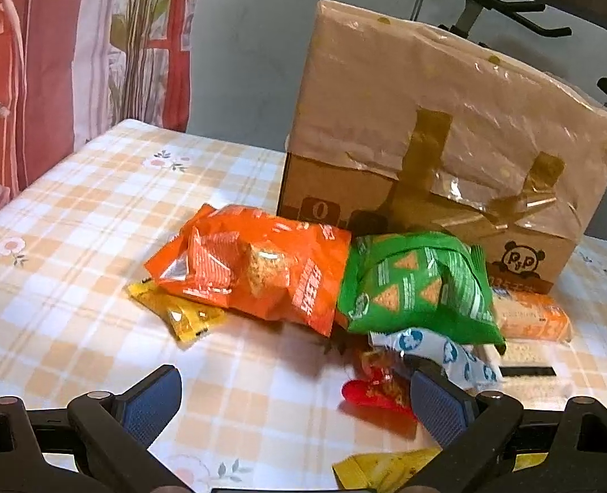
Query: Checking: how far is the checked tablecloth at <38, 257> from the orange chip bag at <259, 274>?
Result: 20.3 centimeters
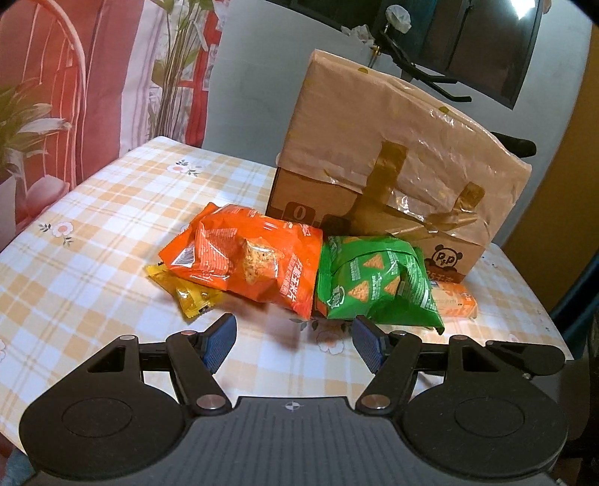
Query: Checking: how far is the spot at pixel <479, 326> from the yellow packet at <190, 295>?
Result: 36.4 centimeters
